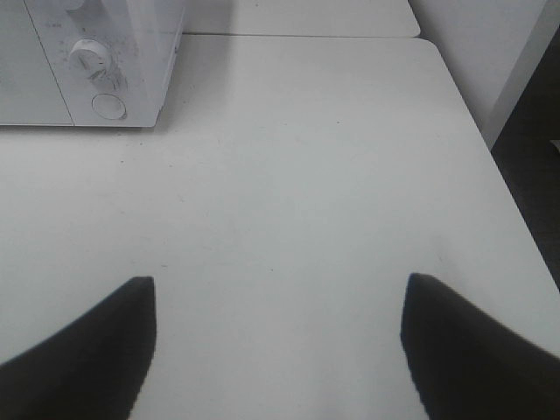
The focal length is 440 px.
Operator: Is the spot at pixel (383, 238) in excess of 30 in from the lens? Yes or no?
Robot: No
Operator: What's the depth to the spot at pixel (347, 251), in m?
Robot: 0.419 m
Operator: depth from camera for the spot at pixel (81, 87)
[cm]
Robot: 47.1 cm
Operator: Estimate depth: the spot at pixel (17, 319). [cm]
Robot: 36.8 cm
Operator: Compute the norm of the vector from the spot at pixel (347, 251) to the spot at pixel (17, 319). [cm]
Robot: 29.2 cm
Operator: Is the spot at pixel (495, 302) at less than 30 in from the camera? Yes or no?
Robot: Yes
